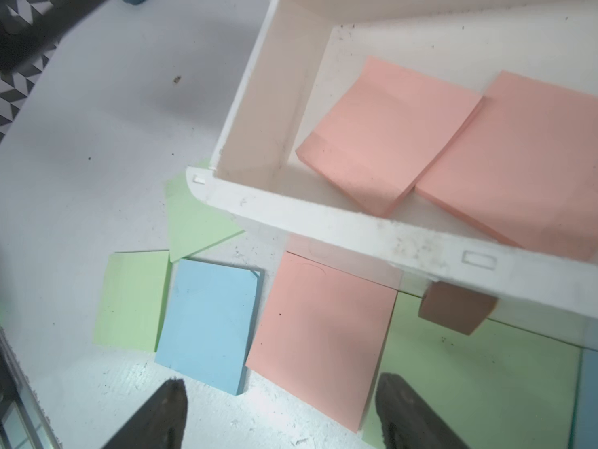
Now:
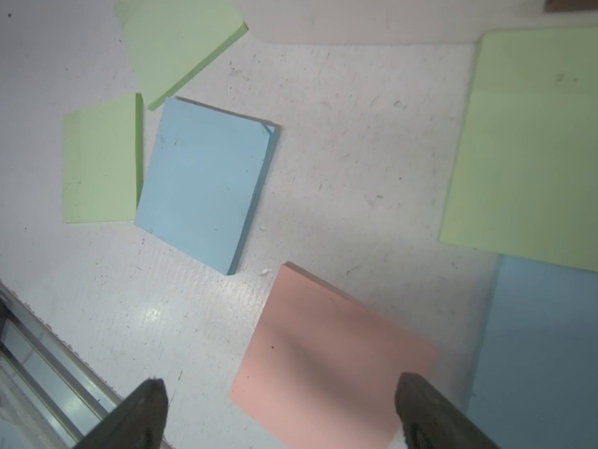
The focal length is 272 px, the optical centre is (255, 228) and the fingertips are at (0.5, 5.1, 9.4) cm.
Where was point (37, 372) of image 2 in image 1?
out of view
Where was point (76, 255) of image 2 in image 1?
[90, 360]
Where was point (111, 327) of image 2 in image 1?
[101, 437]
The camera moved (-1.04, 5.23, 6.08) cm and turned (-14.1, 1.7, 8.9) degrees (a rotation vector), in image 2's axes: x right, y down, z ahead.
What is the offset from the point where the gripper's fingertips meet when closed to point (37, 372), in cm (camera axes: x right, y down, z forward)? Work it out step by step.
In image 1: out of view, so can't triangulate
Depth by eye ≈ 21.8 cm
Right of the camera ≈ -17.6 cm
Down from the camera ≈ 10.8 cm
Offset = (right, down, depth) − fingertips = (-17.6, 10.8, 21.8) − (0.5, 5.1, 9.4) = (-18.1, 5.7, 12.4) cm
If I closed now, would that point be between the fingertips? no
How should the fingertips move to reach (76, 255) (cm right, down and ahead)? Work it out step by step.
In image 1: (90, 360)
Lens distortion: small, but non-square pixels can throw off triangulation
Depth by eye ≈ 20.3 cm
Right of the camera ≈ -13.5 cm
Down from the camera ≈ 1.9 cm
Offset = (right, down, depth) − fingertips = (-13.5, 1.9, 20.3) − (0.5, 5.1, 9.4) = (-14.0, -3.2, 10.9) cm
If I closed now, would that point be between the fingertips? no
